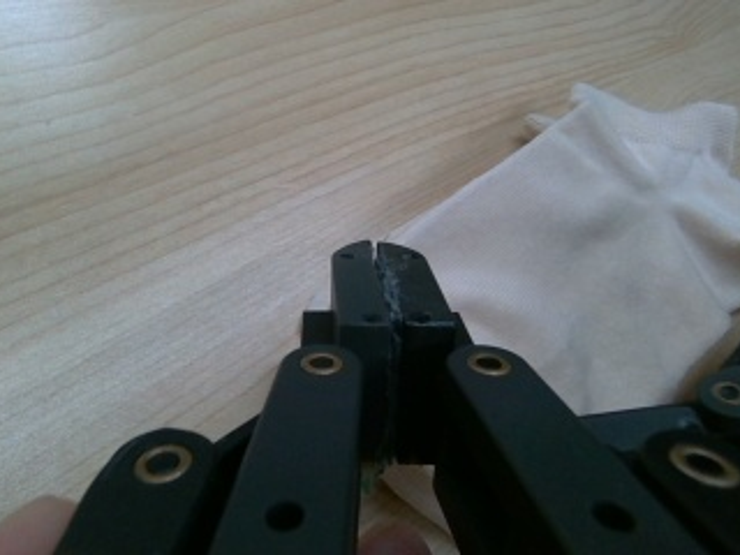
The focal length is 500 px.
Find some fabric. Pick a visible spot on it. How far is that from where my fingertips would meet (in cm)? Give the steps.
Where the fingertips would meet: at (369, 306), depth ≈ 11.2 cm
Fabric: at (600, 248), depth ≈ 17.1 cm
Ahead = object depth − fingertip depth = 17.1 − 11.2 = 5.9 cm
Right of the fingertips ≈ 8.5 cm
Down from the fingertips ≈ -1.6 cm
Straight-line distance = √(ahead² + right² + down²) = √(5.9² + 8.5² + (-1.6)²) = 10.5 cm
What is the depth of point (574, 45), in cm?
23.5
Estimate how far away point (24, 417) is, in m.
0.09
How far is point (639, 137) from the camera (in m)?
0.20
